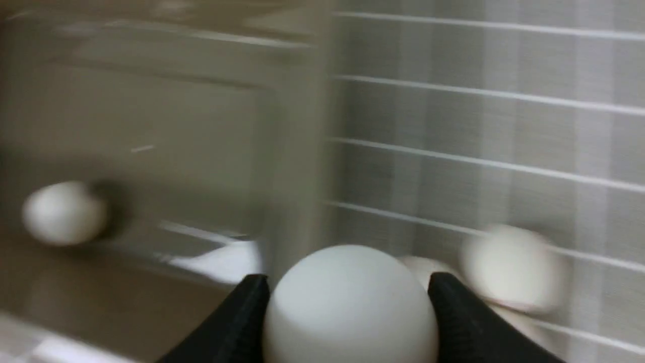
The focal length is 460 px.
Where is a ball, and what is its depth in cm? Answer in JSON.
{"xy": [350, 311], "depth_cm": 8.9}
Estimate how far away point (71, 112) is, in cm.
33.2
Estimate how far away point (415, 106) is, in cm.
27.2
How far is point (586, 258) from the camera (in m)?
0.24
